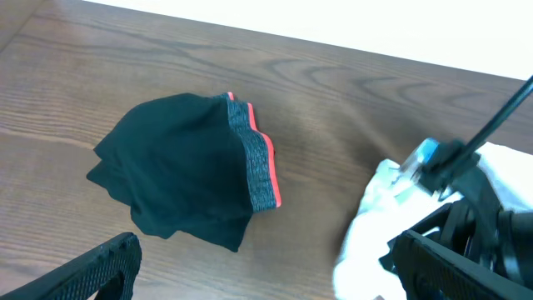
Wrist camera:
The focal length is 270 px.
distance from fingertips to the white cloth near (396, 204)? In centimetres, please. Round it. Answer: I'd put it at 41 centimetres.
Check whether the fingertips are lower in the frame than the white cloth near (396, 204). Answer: Yes.
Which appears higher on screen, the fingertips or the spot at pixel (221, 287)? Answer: The fingertips are higher in the picture.
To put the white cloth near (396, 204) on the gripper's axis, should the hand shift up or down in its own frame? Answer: You'd move down.
